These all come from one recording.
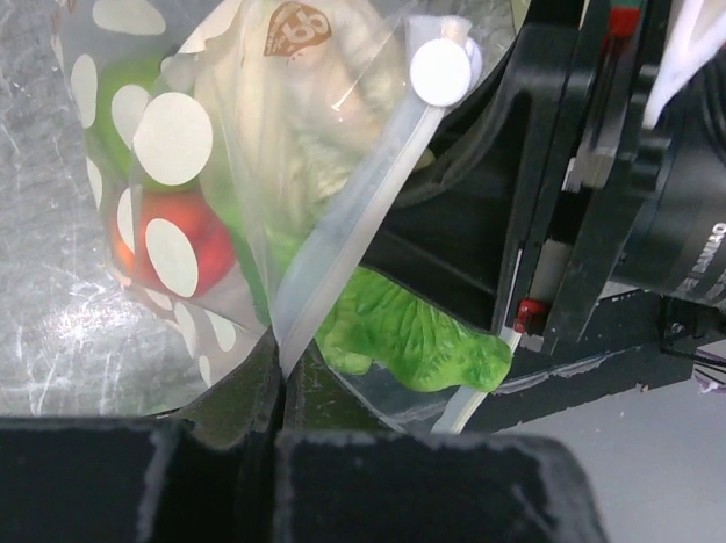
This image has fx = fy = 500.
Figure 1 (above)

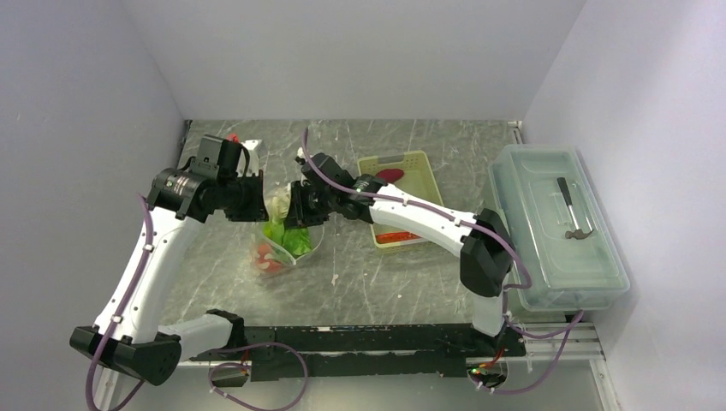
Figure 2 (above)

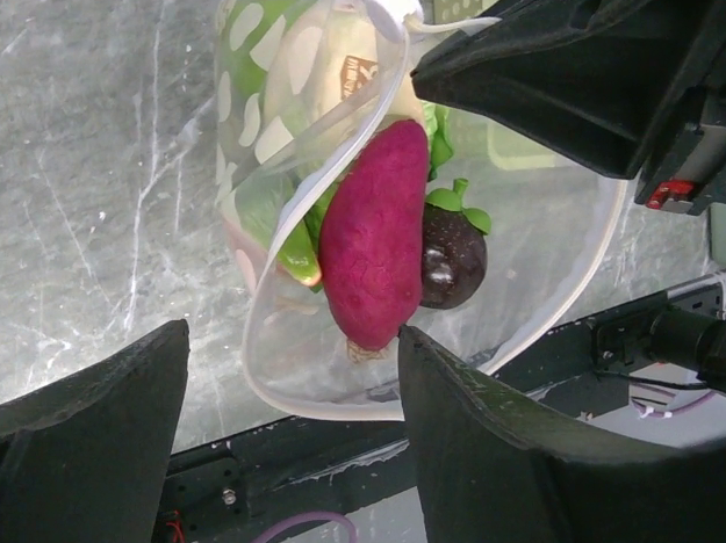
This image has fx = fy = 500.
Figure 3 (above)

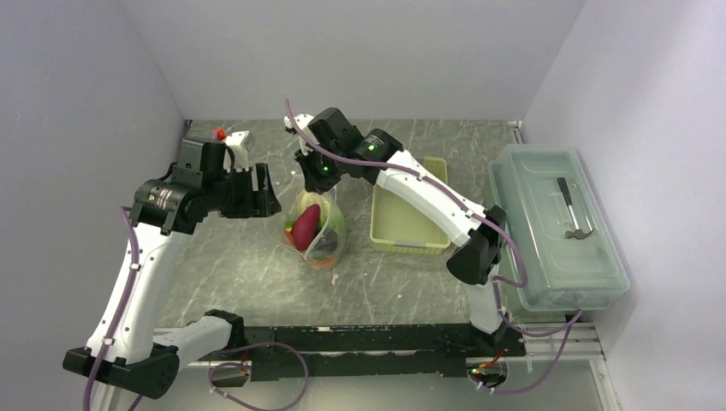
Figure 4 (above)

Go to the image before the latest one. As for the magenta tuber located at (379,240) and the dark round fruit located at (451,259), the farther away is the dark round fruit.
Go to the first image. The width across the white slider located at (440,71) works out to 0.6 inches.
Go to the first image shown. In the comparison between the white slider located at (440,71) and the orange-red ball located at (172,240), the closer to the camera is the white slider.
